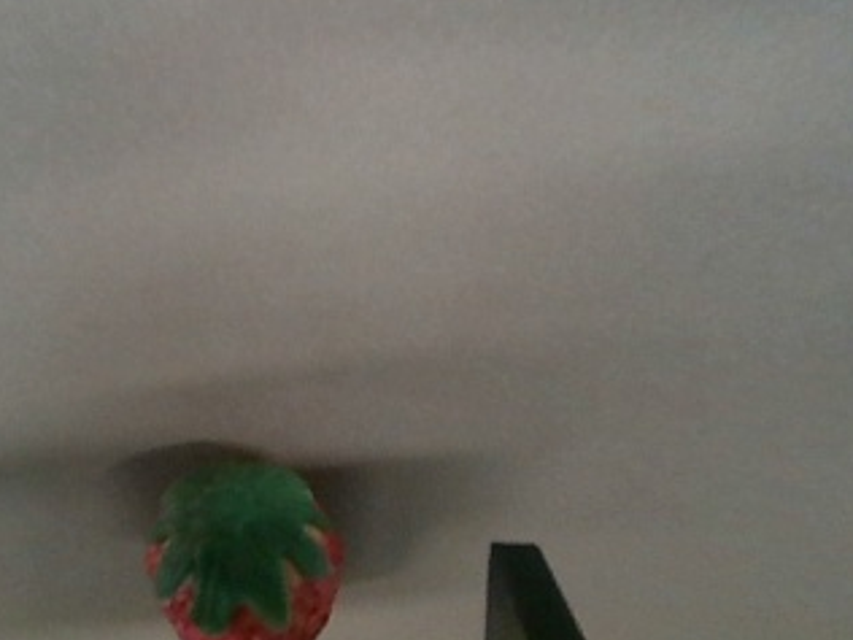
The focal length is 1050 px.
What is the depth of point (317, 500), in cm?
17.9
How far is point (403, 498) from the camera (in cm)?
17.9
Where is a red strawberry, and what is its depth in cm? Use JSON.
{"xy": [246, 557], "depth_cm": 15.6}
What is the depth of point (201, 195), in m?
0.162
